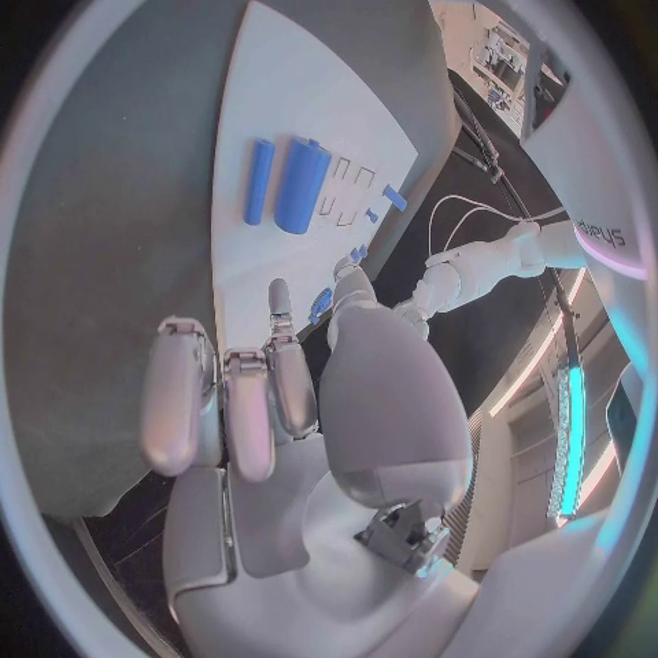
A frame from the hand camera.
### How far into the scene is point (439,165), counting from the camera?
0.468 m

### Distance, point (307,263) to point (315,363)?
0.824 m

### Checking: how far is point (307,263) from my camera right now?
0.268 m

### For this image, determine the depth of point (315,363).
1.056 m

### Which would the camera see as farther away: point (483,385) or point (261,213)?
point (483,385)

